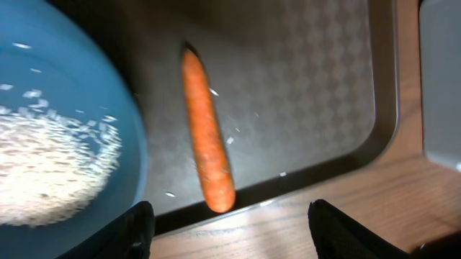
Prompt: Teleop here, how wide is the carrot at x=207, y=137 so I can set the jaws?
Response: The carrot at x=207, y=137: about 23 millimetres.

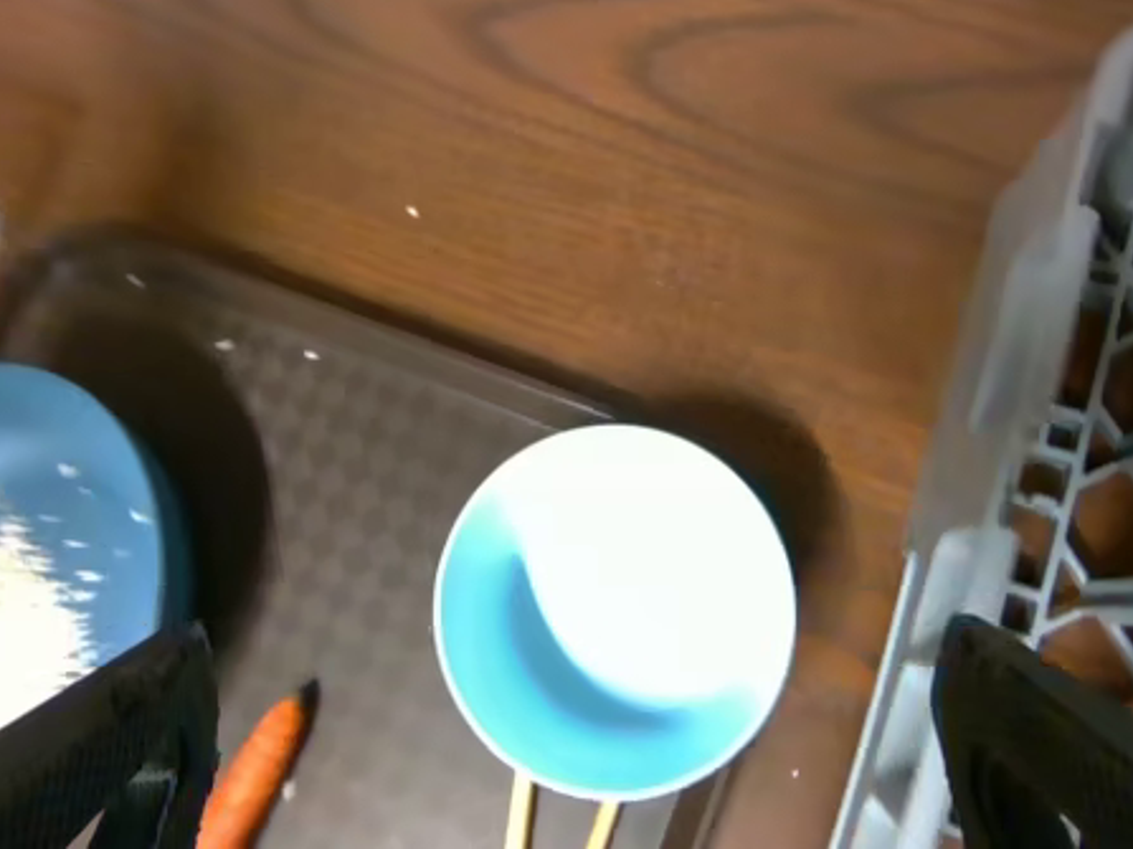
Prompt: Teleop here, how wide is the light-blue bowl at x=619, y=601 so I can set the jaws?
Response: The light-blue bowl at x=619, y=601: about 119 millimetres.

